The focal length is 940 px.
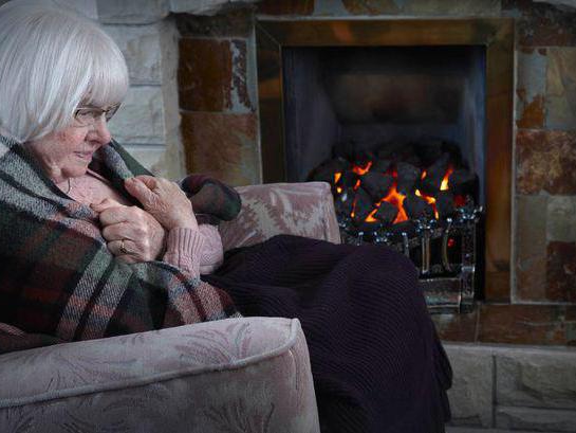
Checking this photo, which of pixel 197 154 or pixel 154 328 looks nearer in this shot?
pixel 154 328

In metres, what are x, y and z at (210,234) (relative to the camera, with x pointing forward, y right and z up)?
(1.61, -0.13, -0.03)

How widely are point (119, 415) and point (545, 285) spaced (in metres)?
1.66

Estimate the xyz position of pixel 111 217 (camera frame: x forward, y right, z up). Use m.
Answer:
(1.34, -0.25, 0.00)

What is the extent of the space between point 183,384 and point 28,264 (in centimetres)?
27

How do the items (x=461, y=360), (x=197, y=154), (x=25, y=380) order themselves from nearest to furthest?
(x=25, y=380) → (x=461, y=360) → (x=197, y=154)

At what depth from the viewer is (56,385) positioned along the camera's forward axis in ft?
3.44

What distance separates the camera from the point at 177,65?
8.11 feet

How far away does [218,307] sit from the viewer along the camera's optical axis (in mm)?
1278

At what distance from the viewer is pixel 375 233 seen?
2.49m

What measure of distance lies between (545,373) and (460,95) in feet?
2.75

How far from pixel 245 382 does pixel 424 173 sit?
162 cm

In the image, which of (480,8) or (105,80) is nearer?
(105,80)

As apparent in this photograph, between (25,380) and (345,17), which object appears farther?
(345,17)

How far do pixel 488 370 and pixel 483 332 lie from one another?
6.7 inches

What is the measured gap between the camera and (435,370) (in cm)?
162

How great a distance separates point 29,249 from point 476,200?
1621 mm

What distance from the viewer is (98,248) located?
122 centimetres

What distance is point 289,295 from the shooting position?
136 cm

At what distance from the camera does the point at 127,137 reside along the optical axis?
241 centimetres

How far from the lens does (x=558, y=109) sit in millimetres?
2312

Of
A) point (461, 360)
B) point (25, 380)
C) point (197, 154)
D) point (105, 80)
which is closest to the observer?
point (25, 380)

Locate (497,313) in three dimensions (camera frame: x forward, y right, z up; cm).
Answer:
(244, 54, -25)
